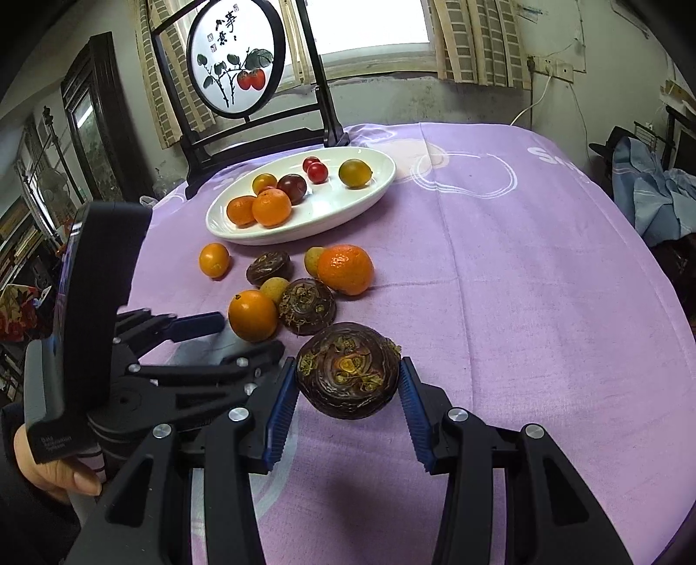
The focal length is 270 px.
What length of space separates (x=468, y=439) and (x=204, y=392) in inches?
4.29

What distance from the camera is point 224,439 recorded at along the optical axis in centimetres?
6.3

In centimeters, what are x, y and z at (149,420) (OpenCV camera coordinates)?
(-7.4, 4.7, 7.1)

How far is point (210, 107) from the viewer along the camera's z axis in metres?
0.430

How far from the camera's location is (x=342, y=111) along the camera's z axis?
90.9 cm

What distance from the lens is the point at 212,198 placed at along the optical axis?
430mm

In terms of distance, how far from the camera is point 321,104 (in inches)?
14.92

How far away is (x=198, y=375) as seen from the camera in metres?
0.114

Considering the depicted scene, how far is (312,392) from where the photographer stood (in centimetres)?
10.4

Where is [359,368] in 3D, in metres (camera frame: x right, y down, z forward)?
(0.004, 0.029, 0.103)

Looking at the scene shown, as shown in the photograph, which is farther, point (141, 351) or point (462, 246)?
point (462, 246)

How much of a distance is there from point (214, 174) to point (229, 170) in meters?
0.062

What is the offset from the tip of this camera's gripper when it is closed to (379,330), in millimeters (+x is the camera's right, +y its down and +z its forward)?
(20, -12, 57)

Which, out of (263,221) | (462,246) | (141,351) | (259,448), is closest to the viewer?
(259,448)

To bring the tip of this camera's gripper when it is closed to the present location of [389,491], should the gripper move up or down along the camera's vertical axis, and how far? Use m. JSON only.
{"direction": "down", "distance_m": 0.067}

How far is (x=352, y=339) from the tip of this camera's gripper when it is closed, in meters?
0.026

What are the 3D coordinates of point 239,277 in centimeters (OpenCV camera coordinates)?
(-11.2, -1.9, 25.6)

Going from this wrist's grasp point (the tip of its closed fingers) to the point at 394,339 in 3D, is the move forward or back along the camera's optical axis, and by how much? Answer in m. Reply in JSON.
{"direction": "forward", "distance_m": 0.049}

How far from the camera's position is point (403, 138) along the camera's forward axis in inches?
16.57

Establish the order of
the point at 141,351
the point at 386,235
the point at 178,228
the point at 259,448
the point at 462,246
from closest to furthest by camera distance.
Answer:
the point at 259,448 → the point at 141,351 → the point at 462,246 → the point at 386,235 → the point at 178,228

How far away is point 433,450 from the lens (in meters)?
0.065

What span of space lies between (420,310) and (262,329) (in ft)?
0.375

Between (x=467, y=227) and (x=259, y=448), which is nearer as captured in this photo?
(x=259, y=448)

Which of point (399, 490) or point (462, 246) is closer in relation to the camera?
point (399, 490)

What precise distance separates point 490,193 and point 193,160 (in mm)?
613

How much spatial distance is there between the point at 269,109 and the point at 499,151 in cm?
101.7

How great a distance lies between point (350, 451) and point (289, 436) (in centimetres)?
3.9
